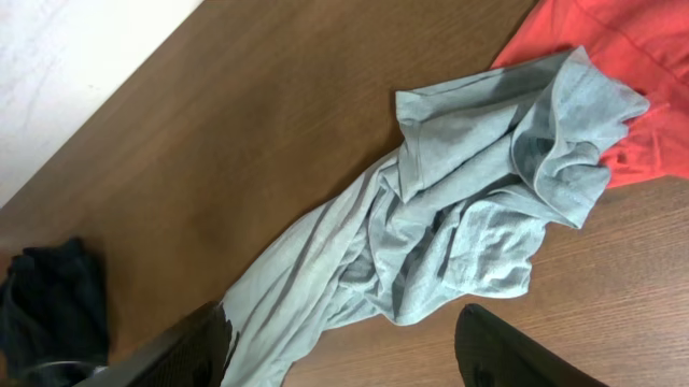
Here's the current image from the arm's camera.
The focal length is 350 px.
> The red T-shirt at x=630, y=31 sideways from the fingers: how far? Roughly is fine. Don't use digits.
Right: two hundred ten millimetres
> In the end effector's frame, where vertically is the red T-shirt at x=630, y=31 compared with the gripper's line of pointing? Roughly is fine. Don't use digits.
Up: seventy-three millimetres
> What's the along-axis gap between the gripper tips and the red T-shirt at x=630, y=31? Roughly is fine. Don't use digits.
Two hundred ten millimetres
